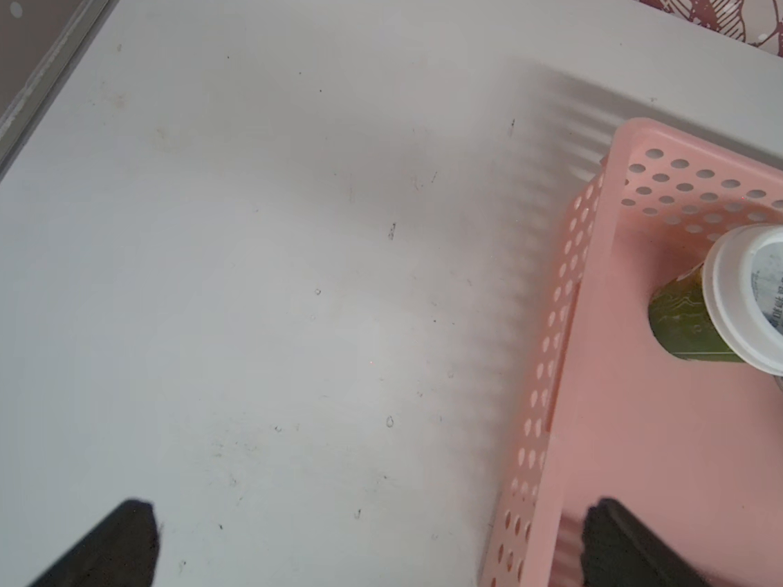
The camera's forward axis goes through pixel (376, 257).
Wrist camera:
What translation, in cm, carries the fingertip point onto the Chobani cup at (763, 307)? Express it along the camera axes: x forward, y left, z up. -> (13.8, -19.7, 2.5)
